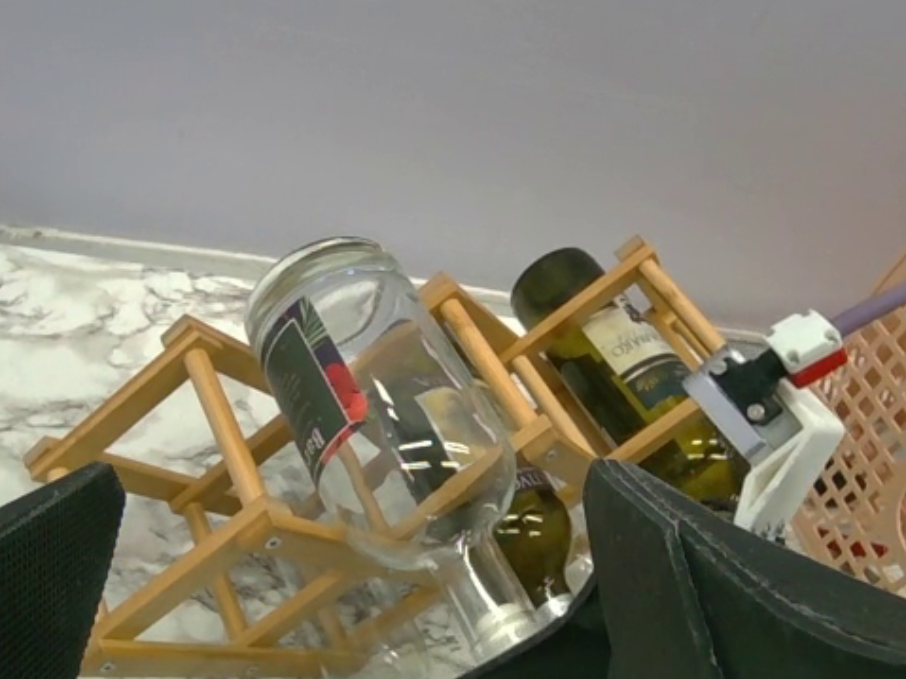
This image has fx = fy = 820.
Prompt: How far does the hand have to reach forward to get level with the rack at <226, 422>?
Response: 152 mm.

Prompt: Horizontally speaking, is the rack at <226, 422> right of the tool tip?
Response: Nope.

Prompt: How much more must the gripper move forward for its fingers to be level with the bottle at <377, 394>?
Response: 152 mm.

